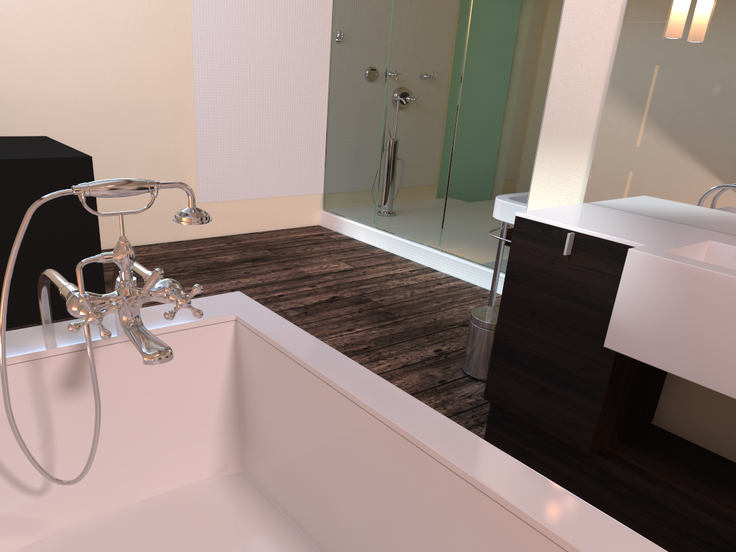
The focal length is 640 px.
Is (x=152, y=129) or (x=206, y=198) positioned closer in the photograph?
(x=152, y=129)

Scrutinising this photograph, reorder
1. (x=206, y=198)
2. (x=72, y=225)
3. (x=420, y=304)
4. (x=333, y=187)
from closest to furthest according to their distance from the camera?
(x=72, y=225)
(x=420, y=304)
(x=206, y=198)
(x=333, y=187)

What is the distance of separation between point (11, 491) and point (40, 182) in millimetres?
1910

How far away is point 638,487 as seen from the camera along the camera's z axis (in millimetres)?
1796

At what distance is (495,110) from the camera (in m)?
3.65

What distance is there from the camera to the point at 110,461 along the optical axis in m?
1.39

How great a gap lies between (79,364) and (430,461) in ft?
2.50

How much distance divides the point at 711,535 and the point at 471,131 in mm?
2710

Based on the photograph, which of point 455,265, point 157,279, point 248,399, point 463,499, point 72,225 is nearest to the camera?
point 463,499

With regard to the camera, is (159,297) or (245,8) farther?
(245,8)

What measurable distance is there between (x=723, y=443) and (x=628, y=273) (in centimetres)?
76

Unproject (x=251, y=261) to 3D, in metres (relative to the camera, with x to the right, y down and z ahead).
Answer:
(-0.76, -0.26, 4.13)

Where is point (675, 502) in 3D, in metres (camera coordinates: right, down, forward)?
(0.83, 0.54, 1.72)

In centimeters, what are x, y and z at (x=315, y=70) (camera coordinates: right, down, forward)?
(-39, -171, 472)

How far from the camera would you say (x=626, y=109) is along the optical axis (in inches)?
76.8

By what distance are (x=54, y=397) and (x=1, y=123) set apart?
295cm

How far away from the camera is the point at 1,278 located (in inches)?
112

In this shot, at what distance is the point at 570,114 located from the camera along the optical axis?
83.4 inches

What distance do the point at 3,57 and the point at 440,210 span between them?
8.73ft

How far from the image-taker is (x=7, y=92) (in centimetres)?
356

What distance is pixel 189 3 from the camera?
13.2 feet

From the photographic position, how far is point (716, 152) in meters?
1.77

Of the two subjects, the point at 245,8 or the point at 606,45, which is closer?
the point at 606,45
